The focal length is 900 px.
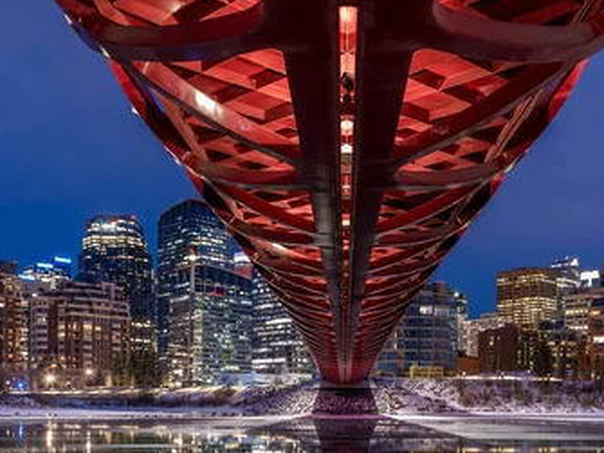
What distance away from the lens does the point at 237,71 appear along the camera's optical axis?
13160 millimetres

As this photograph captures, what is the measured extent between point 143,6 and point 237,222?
10877 mm

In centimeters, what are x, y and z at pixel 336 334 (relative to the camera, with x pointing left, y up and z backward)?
(-143, -447, -3738)

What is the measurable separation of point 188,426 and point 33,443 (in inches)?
507

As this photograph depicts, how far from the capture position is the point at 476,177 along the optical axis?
15.0 m

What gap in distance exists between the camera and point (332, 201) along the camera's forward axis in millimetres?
15887

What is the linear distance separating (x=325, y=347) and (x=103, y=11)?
40001mm

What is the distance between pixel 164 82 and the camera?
37.0 feet

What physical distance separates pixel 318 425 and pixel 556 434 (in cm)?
1213

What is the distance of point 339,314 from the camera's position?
31.8 meters

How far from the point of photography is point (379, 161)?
522 inches

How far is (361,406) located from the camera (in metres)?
62.4

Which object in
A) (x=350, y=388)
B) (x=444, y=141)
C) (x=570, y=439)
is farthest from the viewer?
(x=350, y=388)

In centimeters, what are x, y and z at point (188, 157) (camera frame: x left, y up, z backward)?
(201, 122, -1588)

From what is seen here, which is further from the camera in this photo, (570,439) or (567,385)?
(567,385)

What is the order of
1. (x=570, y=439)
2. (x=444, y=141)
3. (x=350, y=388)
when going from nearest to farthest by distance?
(x=444, y=141)
(x=570, y=439)
(x=350, y=388)

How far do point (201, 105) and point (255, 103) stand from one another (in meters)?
2.62

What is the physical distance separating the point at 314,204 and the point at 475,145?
3.25 metres

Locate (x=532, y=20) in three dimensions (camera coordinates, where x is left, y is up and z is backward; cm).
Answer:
(-298, 265, -1137)

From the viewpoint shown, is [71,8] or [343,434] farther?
[343,434]

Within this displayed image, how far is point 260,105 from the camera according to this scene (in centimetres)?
1445

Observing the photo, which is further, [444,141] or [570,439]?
[570,439]

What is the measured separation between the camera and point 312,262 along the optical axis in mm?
25149
